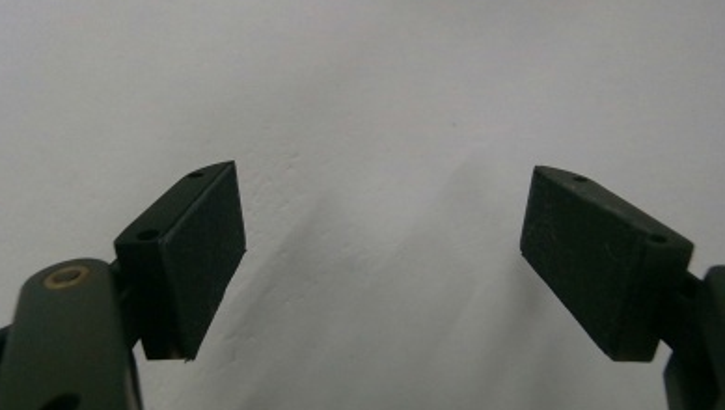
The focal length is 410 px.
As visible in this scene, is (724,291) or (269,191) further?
(269,191)

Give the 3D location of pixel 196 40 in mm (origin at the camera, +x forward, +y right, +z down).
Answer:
(157, -66, -65)

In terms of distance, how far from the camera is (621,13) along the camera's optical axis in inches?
5.93

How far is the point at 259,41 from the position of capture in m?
0.155

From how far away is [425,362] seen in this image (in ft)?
0.387

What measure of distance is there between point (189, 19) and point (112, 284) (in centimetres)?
13.2

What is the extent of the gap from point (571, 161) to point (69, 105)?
183mm

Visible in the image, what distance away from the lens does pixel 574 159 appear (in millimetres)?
134

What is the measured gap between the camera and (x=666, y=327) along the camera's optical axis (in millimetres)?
72

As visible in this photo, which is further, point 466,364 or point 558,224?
point 466,364

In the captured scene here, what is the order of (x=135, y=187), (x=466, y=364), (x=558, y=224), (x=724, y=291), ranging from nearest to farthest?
1. (x=724, y=291)
2. (x=558, y=224)
3. (x=466, y=364)
4. (x=135, y=187)

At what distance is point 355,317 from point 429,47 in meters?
0.101

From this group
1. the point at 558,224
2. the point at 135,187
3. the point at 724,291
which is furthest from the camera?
the point at 135,187

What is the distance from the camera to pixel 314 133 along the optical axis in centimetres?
14.2

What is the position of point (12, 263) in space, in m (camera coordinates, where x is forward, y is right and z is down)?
(0.133, -0.118, 0.020)

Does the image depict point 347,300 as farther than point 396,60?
No

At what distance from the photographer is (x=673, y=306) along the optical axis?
0.232ft

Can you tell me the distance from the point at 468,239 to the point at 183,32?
0.444 feet

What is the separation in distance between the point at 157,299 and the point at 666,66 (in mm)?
174

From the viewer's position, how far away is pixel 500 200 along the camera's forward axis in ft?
0.431

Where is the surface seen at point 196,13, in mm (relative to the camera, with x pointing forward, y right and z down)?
(161, -67, -78)

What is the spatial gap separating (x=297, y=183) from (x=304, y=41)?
5.8cm

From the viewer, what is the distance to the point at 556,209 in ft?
0.297
